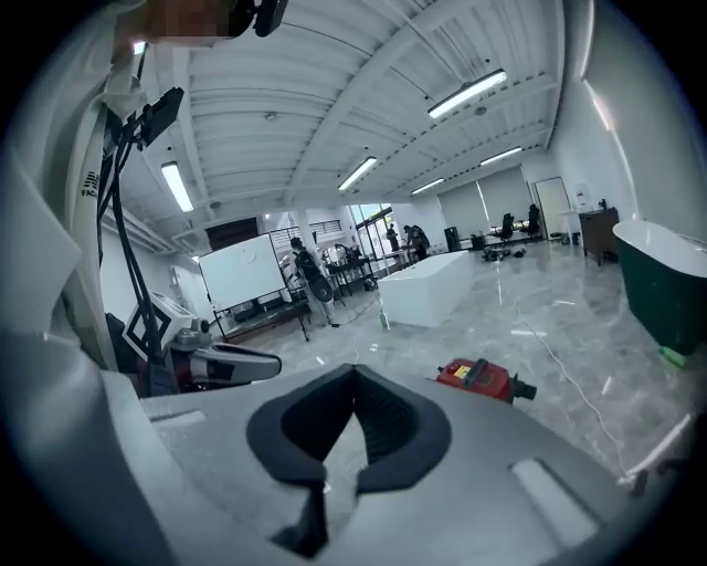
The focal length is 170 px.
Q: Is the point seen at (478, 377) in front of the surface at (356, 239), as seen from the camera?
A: yes
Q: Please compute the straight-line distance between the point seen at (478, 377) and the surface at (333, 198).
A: 15.6 feet
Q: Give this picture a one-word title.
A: Workshop
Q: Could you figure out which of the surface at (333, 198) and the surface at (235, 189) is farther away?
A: the surface at (333, 198)
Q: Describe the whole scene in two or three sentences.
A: You are looking through a wide fisheye lens into a spacious white room with a beamed ceiling, long strip lights and a glossy, marbled floor. A dark, diamond-shaped opening in a grey surface fills the foreground, with a red device just beyond it and a dark green tub with a white interior on the right. Farther back are a whiteboard on a stand, a large white block, some office chairs and a few people in dark clothes.
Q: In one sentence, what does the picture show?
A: A fisheye view from your wrist camera shows a large, bright room with a shiny floor, a white block-shaped counter, a whiteboard, a tub and a few people in the background.
